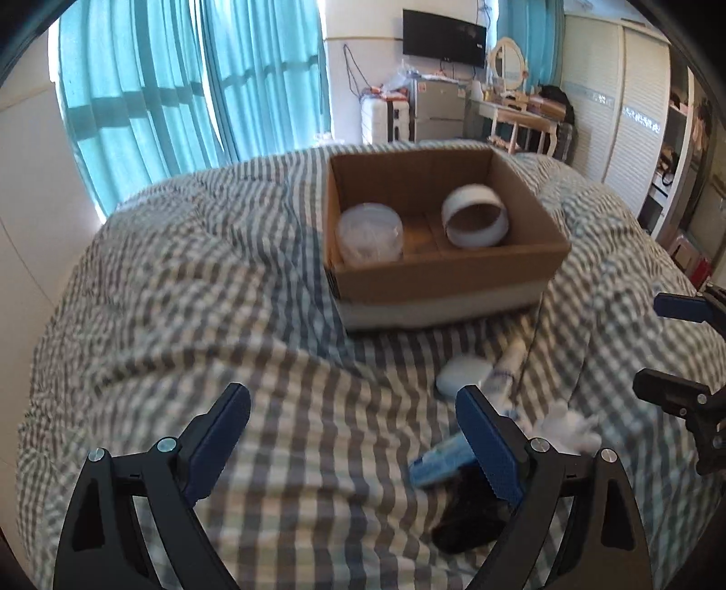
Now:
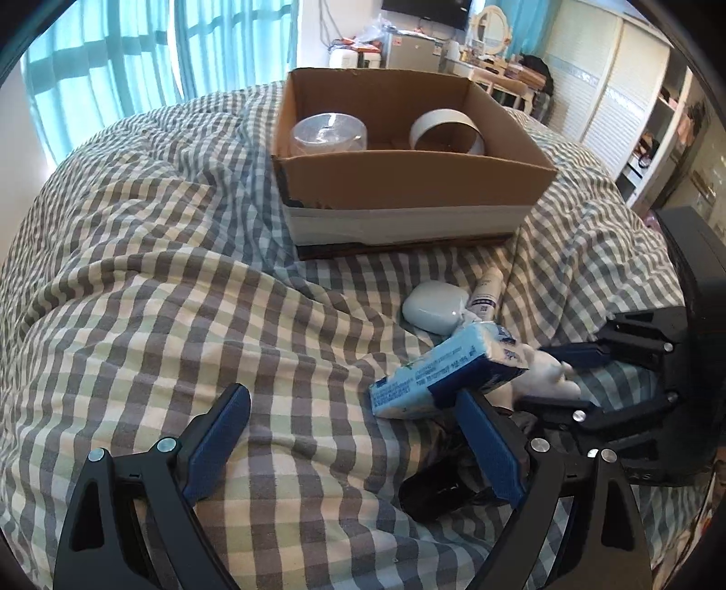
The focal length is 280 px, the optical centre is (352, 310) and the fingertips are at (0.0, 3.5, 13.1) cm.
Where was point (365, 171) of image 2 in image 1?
[404, 275]
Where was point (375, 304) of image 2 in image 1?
[413, 379]
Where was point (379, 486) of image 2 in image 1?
[410, 524]
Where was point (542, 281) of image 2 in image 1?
[562, 345]
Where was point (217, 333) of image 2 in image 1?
[287, 410]
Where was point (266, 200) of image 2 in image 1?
[316, 282]
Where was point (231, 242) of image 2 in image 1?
[289, 323]
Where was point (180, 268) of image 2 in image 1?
[253, 356]
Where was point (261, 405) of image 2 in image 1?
[326, 463]
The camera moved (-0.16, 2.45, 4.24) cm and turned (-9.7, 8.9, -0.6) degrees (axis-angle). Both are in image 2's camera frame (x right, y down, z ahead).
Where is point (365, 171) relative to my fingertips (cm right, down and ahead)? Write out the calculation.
In image 1: (404, 275)
Lens distortion: too large to triangulate
Depth ≈ 15.2 cm
Right of the camera ≈ 0.8 cm
Down from the camera ≈ -8.3 cm
From the fingertips = (right, down, depth) - fingertips = (0.8, -8.3, 15.2) - (0.0, 3.5, 13.1) = (0.8, -11.8, 2.1) cm
Between the fingers? no
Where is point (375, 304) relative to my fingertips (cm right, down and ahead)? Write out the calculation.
In image 1: (413, 379)
Lens distortion: too large to triangulate
Depth ≈ 21.1 cm
Right of the camera = (x - centre x) · depth / focal length = (375 - 352) · 21.1 / 280 = 1.7 cm
Down from the camera = (y - centre y) · depth / focal length = (304 - 310) · 21.1 / 280 = -0.5 cm
From the fingertips = (right, down, depth) - fingertips = (1.7, -0.5, 21.1) - (0.0, 3.5, 13.1) = (1.7, -4.0, 8.0) cm
Between the fingers? no
